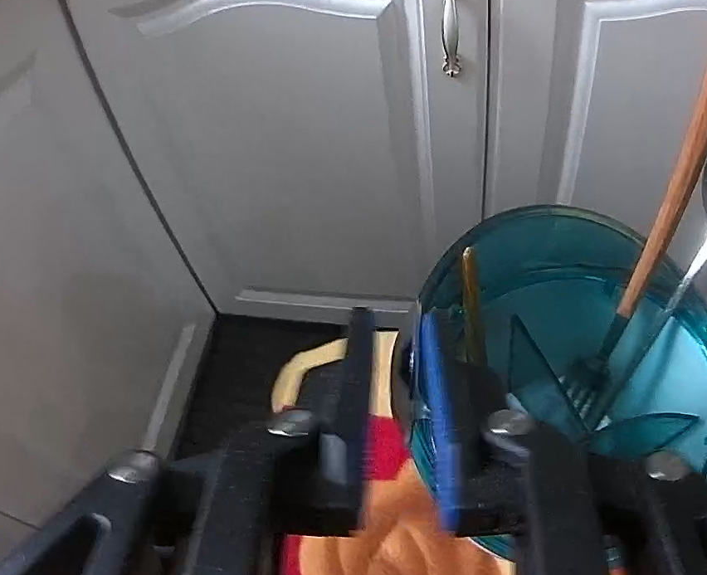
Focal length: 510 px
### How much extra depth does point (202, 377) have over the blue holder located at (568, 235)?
687 mm

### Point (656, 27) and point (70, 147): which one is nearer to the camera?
point (656, 27)

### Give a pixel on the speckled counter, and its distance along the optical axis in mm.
I can't see the speckled counter here.

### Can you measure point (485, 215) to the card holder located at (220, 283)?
This photo doesn't show any card holder.

